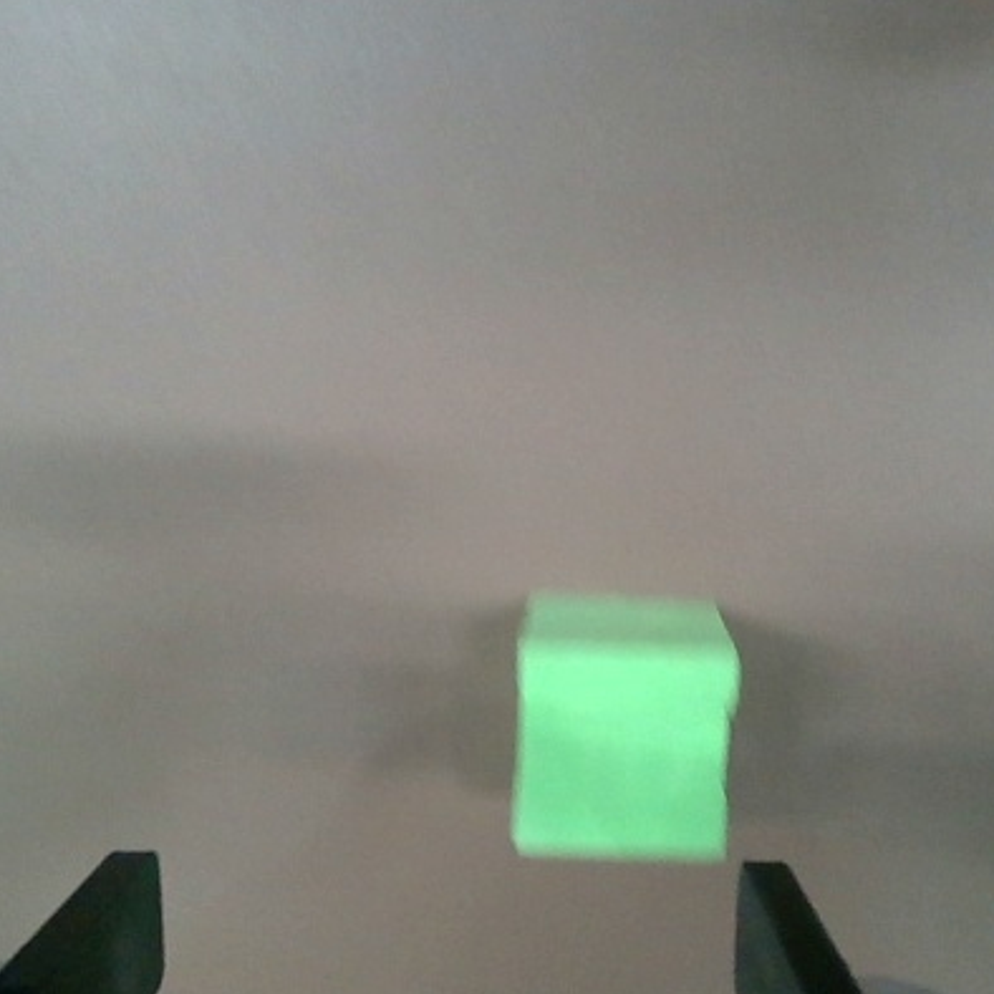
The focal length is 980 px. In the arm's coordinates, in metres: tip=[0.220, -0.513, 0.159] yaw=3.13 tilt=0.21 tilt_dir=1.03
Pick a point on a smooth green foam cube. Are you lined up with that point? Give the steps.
Smooth green foam cube: pixel (624, 679)
Going straight down, the gripper lands at: (519, 650)
Gap right in the picture: about 0.029 m
Gap up in the picture: about -0.004 m
Picture right, in the arm's axes = (cos(yaw), sin(yaw)) = (cos(3.13), sin(3.13)) = (-1.000, 0.012)
Picture up, in the arm's axes = (-sin(yaw), cos(yaw)) = (-0.012, -1.000)
Move = gap right * picture right + gap up * picture up = 0.029 * (-1.000, 0.012) + (-0.004) * (-0.012, -1.000) = (-0.029, 0.004) m
Goal = tip + move = (0.220, -0.513) + (-0.029, 0.004) = (0.191, -0.509) m
Length of the move = sqrt((-0.029)^2 + 0.004^2) = 0.029 m
Lined up (within 0.02 m)? 0.029 >= 0.02, so no
